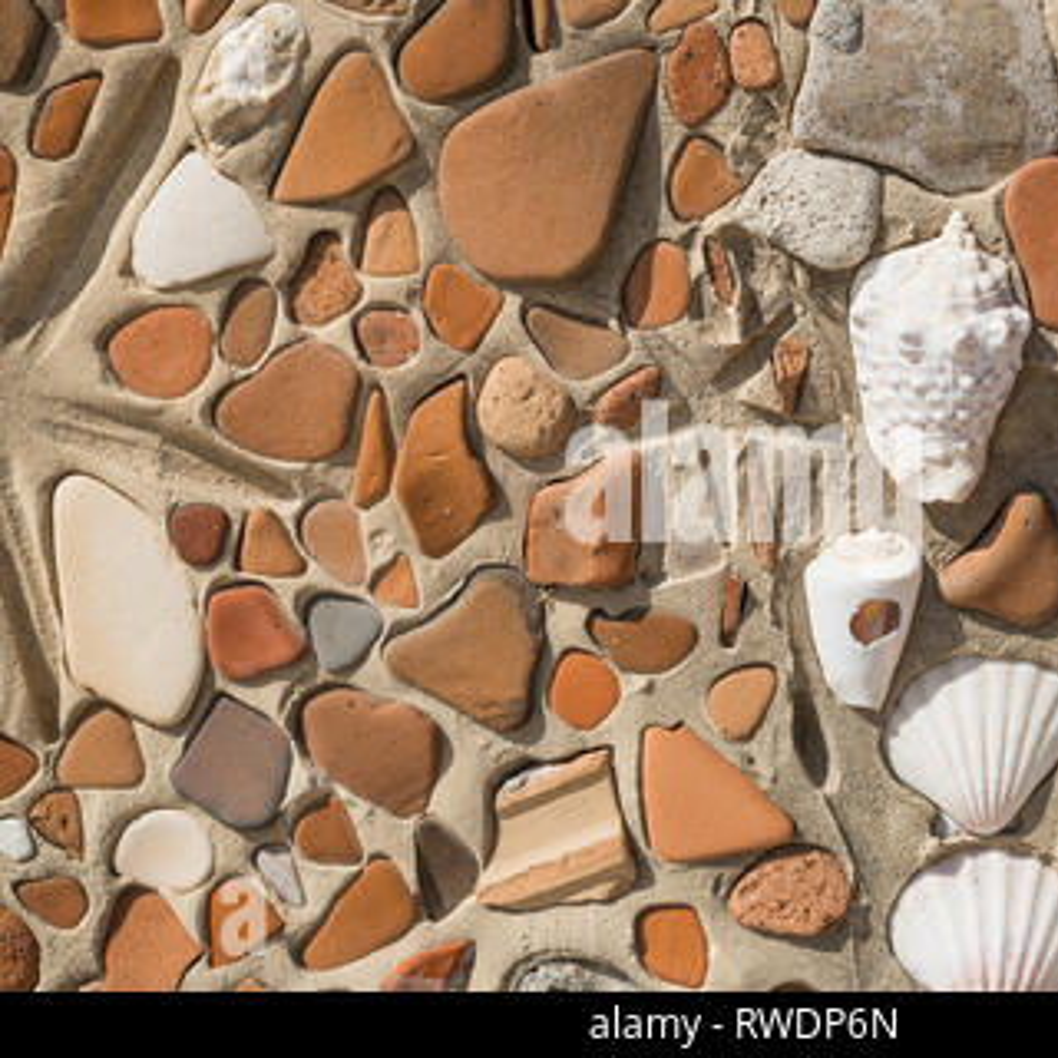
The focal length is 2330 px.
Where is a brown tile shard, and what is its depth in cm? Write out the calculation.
Pixel: (547, 170)
Edges: (471, 262), (643, 51)
Apparent size = √((643 - 471)² + (262 - 51)²) = 272 px
Physical size ≈ 7.2 cm
Distance = focal length · physical size / apparent size = 2330 · 7.2 / 272 = 61.7 cm
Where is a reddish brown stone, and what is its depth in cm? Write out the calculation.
Pixel: (441, 474)
Edges: (438, 391), (441, 557)
Apparent size = √((441 - 438)² + (557 - 391)²) = 166 px
Physical size ≈ 4.5 cm
Distance = focal length · physical size / apparent size = 2330 · 4.5 / 166 = 63.2 cm
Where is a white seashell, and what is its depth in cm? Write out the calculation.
Pixel: (937, 358)
Edges: (930, 500), (953, 216)
Apparent size = √((953 - 930)² + (500 - 216)²) = 285 px
Physical size ≈ 7.4 cm
Distance = focal length · physical size / apparent size = 2330 · 7.4 / 285 = 60.5 cm
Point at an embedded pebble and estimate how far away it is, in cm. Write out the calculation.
Pixel: (814, 209)
Edges: (745, 193), (877, 223)
Apparent size = √((877 - 745)² + (223 - 193)²) = 135 px
Physical size ≈ 3.5 cm
Distance = focal length · physical size / apparent size = 2330 · 3.5 / 135 = 60.4 cm
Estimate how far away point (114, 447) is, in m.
0.650
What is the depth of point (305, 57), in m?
0.627
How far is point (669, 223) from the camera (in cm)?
62.0
